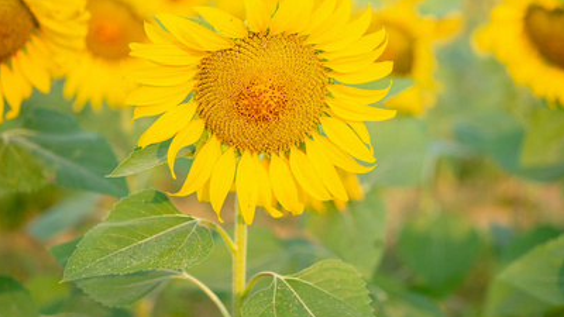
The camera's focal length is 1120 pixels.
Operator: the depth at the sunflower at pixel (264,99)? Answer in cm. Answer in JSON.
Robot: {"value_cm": 84.8}
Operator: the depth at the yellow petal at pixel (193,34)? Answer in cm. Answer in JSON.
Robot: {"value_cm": 81.6}
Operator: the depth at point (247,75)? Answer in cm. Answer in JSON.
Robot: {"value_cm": 84.7}
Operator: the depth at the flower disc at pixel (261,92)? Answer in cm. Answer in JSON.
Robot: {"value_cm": 84.8}
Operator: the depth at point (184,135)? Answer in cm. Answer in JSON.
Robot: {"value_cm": 84.2}
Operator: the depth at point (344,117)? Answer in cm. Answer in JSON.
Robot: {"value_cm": 85.3}
